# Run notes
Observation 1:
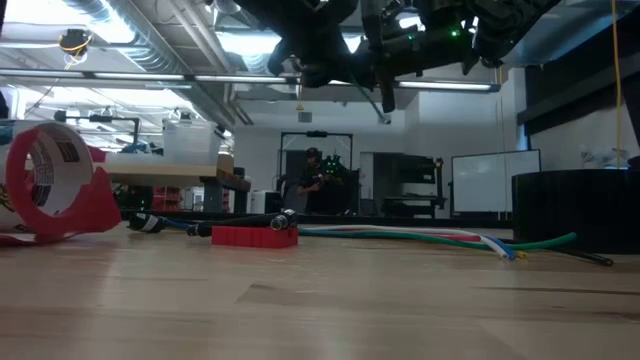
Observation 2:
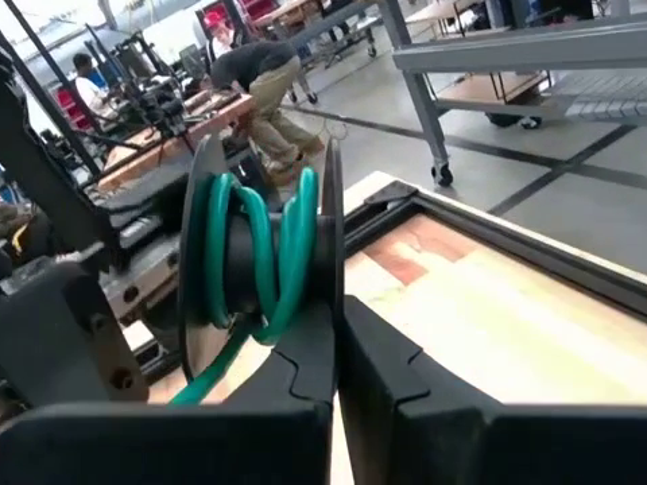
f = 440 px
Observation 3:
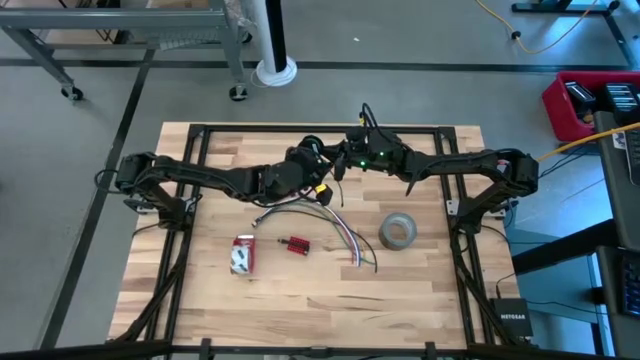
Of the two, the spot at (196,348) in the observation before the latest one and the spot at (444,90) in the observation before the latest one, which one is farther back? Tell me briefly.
The spot at (444,90) in the observation before the latest one, it's more distant.
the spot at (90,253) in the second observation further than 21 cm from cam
No.
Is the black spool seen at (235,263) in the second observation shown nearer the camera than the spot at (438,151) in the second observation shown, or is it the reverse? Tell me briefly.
The black spool seen at (235,263) in the second observation shown sits closer.
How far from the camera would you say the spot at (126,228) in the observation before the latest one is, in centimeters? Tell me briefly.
That's 15.1 cm.
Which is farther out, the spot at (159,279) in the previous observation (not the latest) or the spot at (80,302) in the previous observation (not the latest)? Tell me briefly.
Looks like the spot at (159,279) in the previous observation (not the latest).
